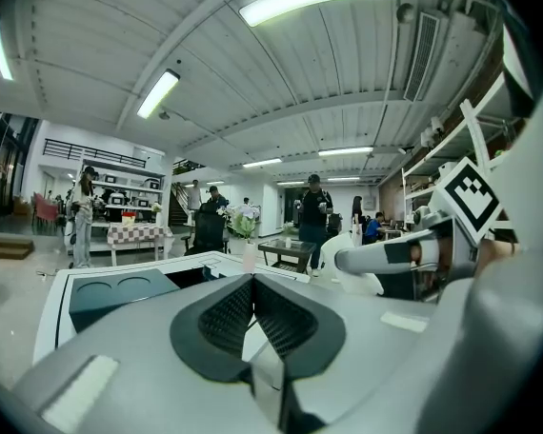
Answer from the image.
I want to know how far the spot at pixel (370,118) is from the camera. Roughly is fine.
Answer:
7 ft
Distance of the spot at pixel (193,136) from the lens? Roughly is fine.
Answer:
10 ft
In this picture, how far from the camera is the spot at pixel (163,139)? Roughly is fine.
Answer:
9 ft
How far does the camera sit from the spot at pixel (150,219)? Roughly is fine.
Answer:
9 ft
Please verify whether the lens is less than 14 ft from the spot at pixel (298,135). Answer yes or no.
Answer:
Yes
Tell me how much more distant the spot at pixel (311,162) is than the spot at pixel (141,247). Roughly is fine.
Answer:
7 ft
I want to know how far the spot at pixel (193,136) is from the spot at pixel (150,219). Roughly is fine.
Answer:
8 ft
